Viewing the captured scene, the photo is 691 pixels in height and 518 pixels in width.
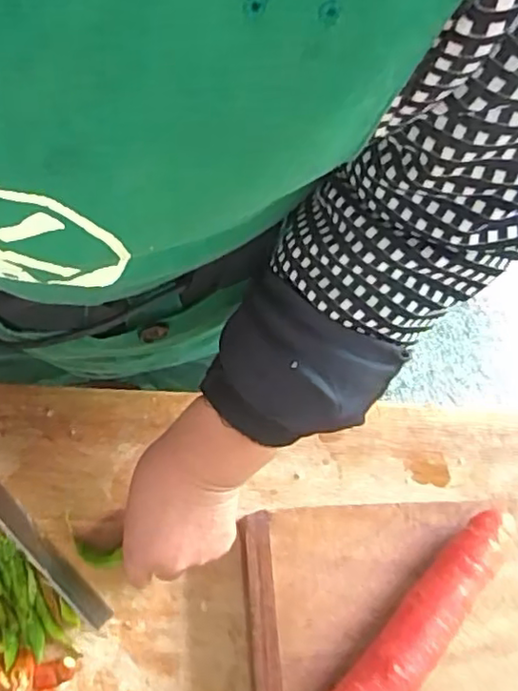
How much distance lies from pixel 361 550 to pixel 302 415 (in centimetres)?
16.8

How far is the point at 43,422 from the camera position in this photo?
47.5cm

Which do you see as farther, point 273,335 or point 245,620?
point 245,620

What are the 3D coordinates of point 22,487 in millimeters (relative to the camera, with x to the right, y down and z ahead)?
(-183, 109, 462)

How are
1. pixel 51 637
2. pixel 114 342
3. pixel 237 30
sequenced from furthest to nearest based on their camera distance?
pixel 51 637
pixel 114 342
pixel 237 30

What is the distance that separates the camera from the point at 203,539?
0.397 m

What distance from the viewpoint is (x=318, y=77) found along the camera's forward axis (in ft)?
0.521

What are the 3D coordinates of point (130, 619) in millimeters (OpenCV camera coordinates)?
(-96, 197, 453)

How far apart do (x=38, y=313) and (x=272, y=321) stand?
0.462 feet

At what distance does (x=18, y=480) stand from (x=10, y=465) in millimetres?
13

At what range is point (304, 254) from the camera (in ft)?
1.071

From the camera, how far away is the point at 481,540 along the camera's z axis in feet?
1.455

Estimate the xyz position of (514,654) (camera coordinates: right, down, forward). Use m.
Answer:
(0.163, 0.202, 0.456)

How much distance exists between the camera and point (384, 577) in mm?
458

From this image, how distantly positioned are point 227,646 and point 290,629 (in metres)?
0.055

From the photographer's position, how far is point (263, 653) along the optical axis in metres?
0.429

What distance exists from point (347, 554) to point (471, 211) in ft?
0.899

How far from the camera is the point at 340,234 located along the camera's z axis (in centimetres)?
31.1

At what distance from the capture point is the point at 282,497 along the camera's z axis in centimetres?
49.3

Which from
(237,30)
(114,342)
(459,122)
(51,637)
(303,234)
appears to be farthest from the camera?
(51,637)

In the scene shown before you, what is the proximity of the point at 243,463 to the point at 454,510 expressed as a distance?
0.602ft

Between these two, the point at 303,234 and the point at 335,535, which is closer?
the point at 303,234
